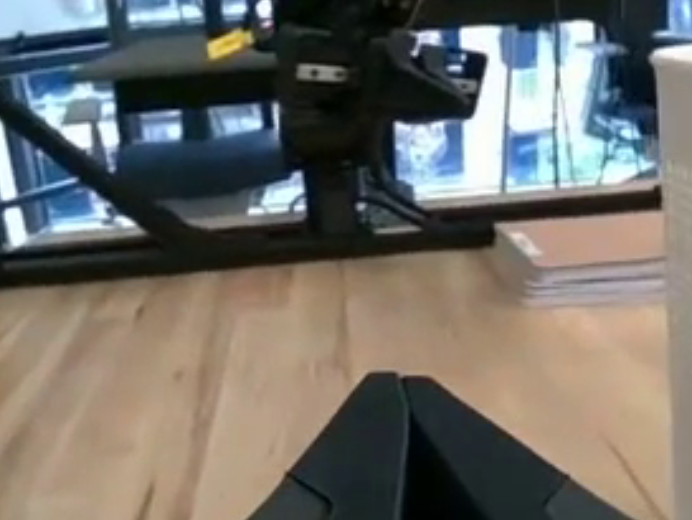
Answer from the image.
[request] What depth would a depth sensor at the camera report for the spot at [546, 186]?
[reply] Approx. 35.3 inches.
[request] How far from the camera would you say the spot at [290, 57] is?
[reply] Approx. 24.1 inches.
[request] Which has the lower depth value, the spot at [629, 506] or the spot at [688, 171]?
[reply] The spot at [688, 171].
[request] The spot at [171, 508] vs the spot at [166, 219]: is the first one nearer the camera?
[reply] Yes.
[request] Is the spot at [74, 493] at less than 10 inches from the camera?
[reply] No.
